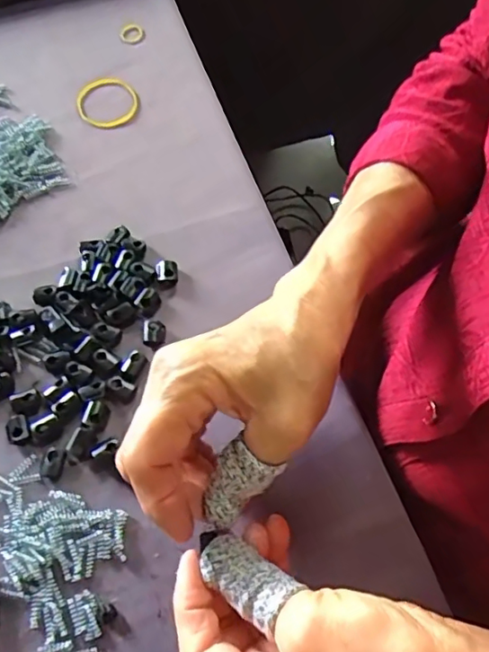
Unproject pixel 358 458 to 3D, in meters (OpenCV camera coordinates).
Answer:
(0.059, 0.069, 0.290)

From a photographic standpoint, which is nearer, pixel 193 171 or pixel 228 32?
pixel 193 171

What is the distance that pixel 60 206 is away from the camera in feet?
1.230

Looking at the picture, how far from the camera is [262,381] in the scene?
0.727ft

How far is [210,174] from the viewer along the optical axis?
38.5 cm

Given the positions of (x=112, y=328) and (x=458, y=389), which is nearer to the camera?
(x=458, y=389)

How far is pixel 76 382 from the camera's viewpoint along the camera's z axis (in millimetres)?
308

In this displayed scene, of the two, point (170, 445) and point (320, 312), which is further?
point (320, 312)

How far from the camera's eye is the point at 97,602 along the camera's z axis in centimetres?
26.2

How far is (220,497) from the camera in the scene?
0.238 meters

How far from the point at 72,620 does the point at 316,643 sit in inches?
4.97

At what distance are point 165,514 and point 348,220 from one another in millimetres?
162

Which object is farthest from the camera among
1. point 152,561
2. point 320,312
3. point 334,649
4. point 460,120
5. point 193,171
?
point 193,171

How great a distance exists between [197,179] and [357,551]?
255 millimetres

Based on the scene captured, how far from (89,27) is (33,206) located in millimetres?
202

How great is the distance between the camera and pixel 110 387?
0.307 m

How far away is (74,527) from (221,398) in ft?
0.381

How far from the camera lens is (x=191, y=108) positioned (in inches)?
16.13

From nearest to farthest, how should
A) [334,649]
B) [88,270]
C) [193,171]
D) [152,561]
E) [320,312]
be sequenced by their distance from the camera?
[334,649] → [320,312] → [152,561] → [88,270] → [193,171]

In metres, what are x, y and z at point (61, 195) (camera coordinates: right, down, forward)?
(-0.124, -0.089, 0.380)

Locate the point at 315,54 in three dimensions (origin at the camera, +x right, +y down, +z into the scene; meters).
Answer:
(0.085, -0.323, 0.661)

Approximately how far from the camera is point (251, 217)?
0.364 meters

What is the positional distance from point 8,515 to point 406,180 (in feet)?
0.868
